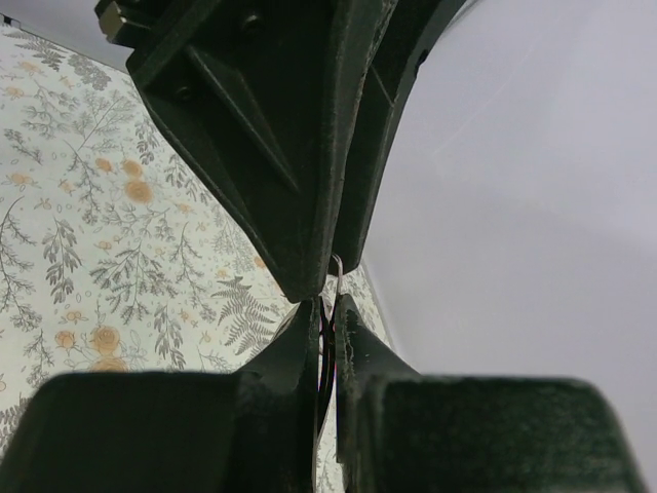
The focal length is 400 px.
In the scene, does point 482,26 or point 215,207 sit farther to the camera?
point 482,26

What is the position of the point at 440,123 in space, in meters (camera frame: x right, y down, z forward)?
(0.222, -0.260, 0.819)

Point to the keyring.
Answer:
[338,268]

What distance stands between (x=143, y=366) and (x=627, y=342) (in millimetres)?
645

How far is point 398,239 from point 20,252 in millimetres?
644

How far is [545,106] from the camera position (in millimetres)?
680

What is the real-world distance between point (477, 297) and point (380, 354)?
688 mm

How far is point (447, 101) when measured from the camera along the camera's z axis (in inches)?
32.04

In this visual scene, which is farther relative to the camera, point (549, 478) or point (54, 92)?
point (54, 92)

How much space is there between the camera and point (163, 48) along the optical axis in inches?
4.18

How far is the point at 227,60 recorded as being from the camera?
0.112 meters

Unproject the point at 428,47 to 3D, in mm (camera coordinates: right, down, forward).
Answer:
(32, -68, 133)

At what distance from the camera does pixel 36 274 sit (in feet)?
1.380

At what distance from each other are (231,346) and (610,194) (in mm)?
600

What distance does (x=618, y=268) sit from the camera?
58.4cm

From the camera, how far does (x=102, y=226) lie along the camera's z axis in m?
0.498

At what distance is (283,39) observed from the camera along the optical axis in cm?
10.6

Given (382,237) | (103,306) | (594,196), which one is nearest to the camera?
(103,306)
